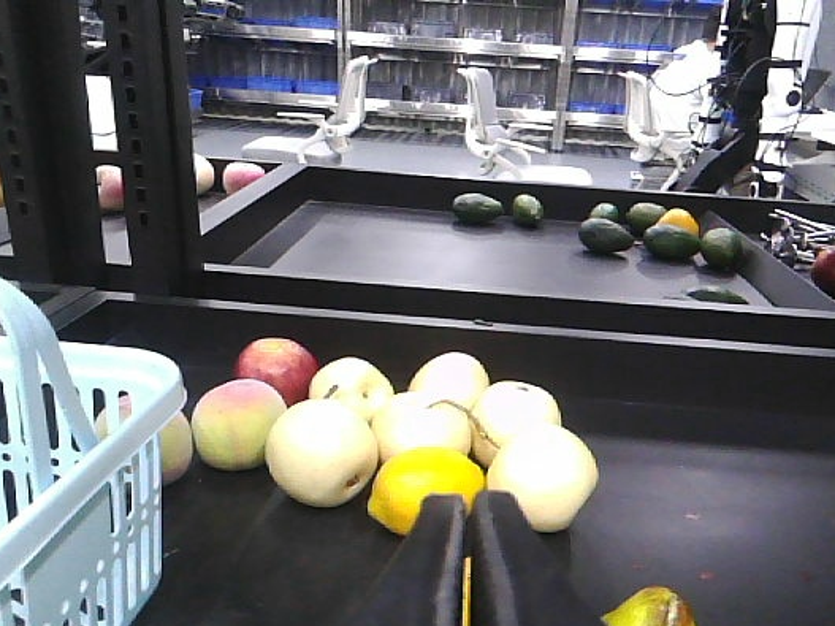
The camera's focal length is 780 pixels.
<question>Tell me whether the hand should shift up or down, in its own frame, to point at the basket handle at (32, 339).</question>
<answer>down</answer>
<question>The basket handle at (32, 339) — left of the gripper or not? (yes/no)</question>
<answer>Yes.</answer>
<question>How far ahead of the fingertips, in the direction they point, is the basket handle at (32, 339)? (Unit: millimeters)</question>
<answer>217</answer>
